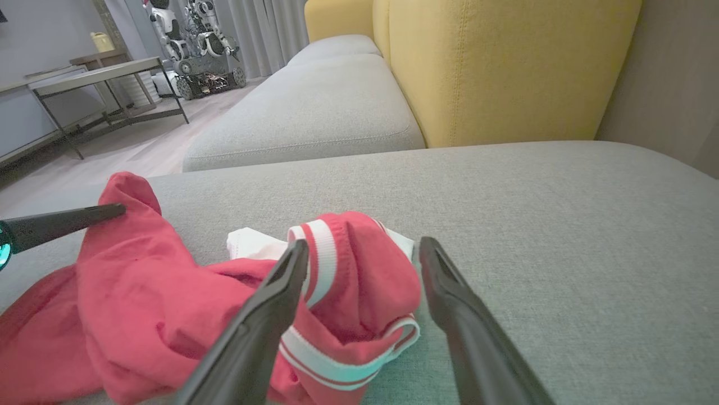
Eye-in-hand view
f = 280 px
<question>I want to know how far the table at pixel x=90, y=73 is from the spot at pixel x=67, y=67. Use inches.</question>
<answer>34.7 in</answer>
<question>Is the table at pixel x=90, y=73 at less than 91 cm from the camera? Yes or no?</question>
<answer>no</answer>
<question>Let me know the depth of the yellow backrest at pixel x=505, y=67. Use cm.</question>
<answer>44.0 cm</answer>
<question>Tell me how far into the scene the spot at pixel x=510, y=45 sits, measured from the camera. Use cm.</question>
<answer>42.1 cm</answer>
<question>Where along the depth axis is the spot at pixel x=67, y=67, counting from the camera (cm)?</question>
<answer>205.8 cm</answer>
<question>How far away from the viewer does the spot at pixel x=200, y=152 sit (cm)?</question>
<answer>61.1 cm</answer>
